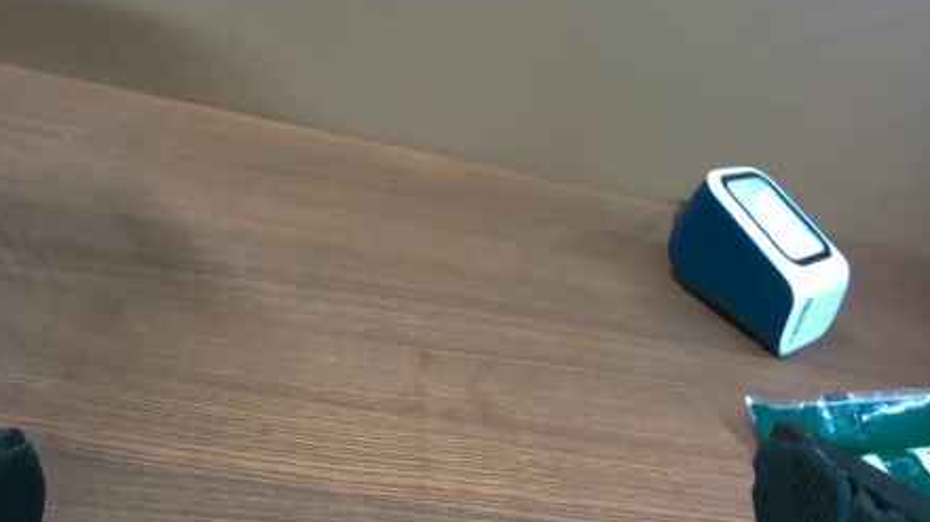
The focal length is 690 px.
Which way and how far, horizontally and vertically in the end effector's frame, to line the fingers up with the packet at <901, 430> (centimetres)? The gripper should go 29 centimetres to the right and 21 centimetres down.
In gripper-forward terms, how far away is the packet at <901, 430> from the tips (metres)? Looks like 0.23 metres.
